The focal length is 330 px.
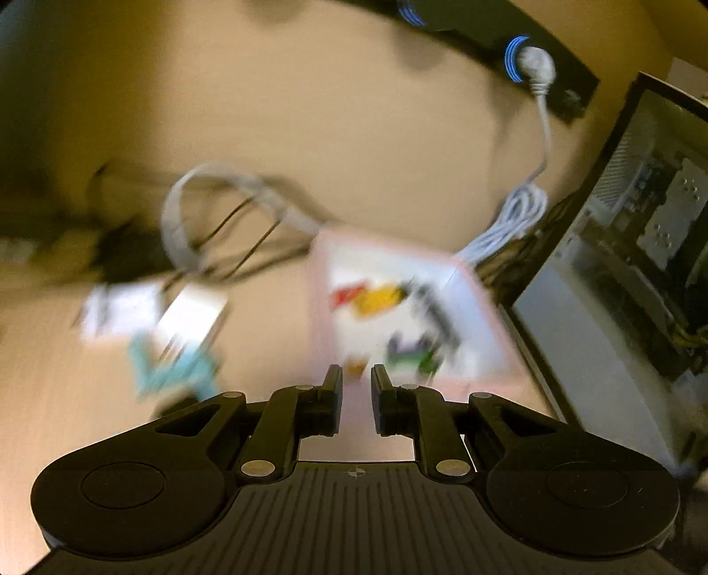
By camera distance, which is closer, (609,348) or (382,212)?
(609,348)

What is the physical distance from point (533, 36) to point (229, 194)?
39.8 cm

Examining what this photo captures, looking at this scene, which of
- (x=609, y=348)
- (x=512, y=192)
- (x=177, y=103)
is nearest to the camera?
(x=177, y=103)

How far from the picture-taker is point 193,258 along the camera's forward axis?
0.30 metres

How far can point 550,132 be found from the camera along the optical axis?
1.179 ft

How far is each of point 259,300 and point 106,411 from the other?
0.19 metres

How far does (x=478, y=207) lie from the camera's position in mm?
435

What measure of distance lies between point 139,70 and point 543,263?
53.4 cm

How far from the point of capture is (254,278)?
1.163ft

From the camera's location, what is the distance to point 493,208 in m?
0.44

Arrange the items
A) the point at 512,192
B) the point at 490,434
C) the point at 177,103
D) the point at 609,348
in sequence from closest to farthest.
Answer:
1. the point at 490,434
2. the point at 177,103
3. the point at 609,348
4. the point at 512,192

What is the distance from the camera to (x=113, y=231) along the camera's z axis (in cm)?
28.2

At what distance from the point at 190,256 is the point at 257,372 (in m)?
0.13

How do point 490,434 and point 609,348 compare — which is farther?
point 609,348

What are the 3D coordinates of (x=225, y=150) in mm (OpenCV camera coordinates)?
(-137, -153, 312)

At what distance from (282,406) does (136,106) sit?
0.34 meters

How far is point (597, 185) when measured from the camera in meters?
0.31

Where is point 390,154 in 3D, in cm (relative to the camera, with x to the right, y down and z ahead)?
(4.3, -16.0, 35.8)

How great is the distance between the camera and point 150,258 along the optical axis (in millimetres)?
291

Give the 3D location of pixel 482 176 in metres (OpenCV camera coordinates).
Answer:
(0.173, -0.156, 0.400)

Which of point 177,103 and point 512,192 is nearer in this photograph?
point 177,103

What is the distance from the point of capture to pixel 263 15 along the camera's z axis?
222 mm

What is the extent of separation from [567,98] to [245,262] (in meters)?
0.46
